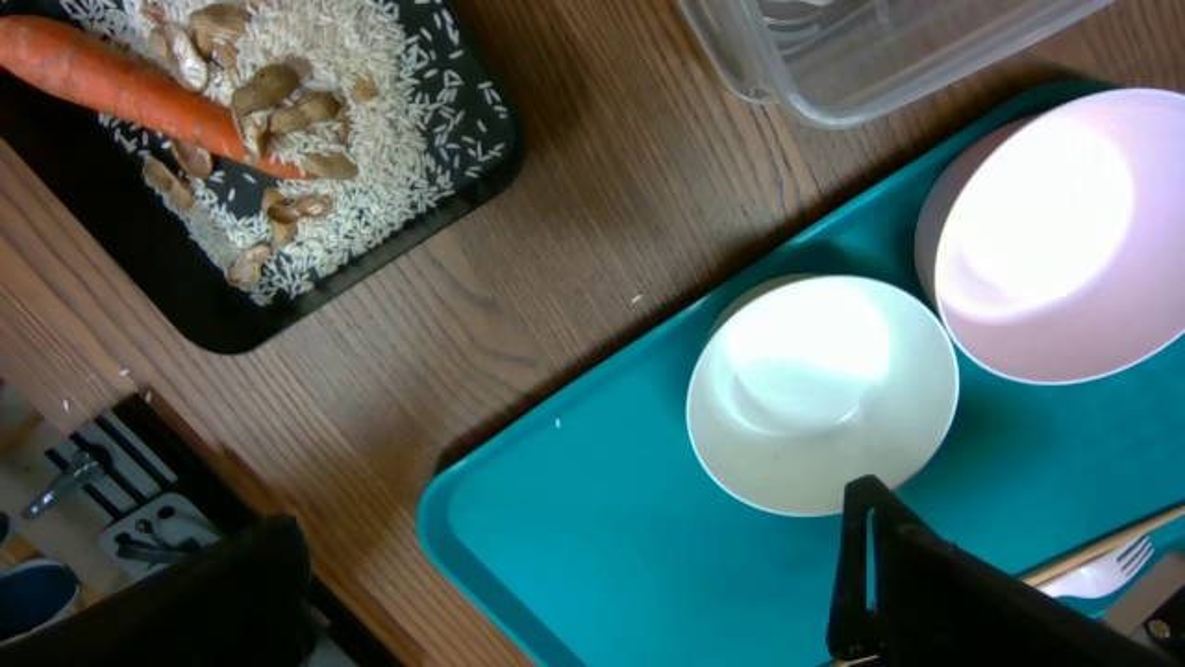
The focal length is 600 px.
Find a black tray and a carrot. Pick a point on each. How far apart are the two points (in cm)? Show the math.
Black tray: at (50, 130), depth ≈ 27.3 cm
Carrot: at (63, 62), depth ≈ 24.5 cm
Gap in the image plane ≈ 3.6 cm
Depth gap = 27.3 − 24.5 = 2.8 cm
Total distance = √(gap in the image plane² + depth gap²) = √(3.6² + 2.8²) = 4.6 cm
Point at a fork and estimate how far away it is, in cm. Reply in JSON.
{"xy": [1100, 575], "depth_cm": 34.9}
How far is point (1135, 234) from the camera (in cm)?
27.2
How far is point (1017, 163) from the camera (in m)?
0.27
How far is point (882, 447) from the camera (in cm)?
29.6
